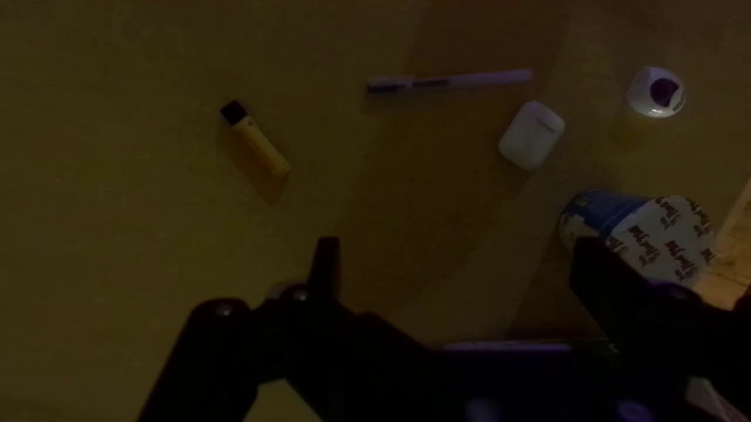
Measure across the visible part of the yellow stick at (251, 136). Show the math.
Physical size ≈ 6.8 cm
Opposite edges: (226, 105), (283, 176)
Apparent size = √((283 - 226)² + (176 - 105)²) = 91 px
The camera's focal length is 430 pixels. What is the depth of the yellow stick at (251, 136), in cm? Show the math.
Depth = focal length × physical size / apparent size = 430 × 6.8 / 91 = 32.1 cm
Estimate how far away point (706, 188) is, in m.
0.427
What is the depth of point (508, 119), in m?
0.375
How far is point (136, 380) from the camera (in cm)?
39.3
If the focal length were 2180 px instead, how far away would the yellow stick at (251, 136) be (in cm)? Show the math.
Depth = focal length × physical size / apparent size = 2180 × 6.8 / 91 = 162.9 cm
